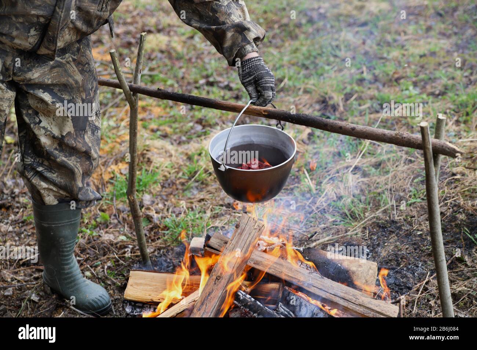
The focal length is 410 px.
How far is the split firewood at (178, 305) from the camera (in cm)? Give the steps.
Edges: (158, 317), (199, 290)
Real size ≈ 31.7 cm
Apparent size = sqrt((199 - 158)^2 + (317 - 290)^2) = 49 px
Depth = focal length * real size / apparent size = 410 * 31.7 / 49 = 265.2 cm
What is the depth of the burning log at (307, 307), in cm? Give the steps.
Edges: (285, 288), (331, 316)
Real size ≈ 33.8 cm
Apparent size = sqrt((331 - 285)^2 + (316 - 288)^2) = 54 px
Depth = focal length * real size / apparent size = 410 * 33.8 / 54 = 256.6 cm
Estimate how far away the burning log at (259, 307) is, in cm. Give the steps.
Edges: (238, 291), (281, 317)
Real size ≈ 30.8 cm
Apparent size = sqrt((281 - 238)^2 + (317 - 291)^2) = 50 px
Depth = focal length * real size / apparent size = 410 * 30.8 / 50 = 252.6 cm
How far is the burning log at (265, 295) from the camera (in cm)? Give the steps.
Edges: (247, 293), (282, 293)
Real size ≈ 22.2 cm
Apparent size = 282 - 247 = 35 px
Depth = focal length * real size / apparent size = 410 * 22.2 / 35 = 260.1 cm
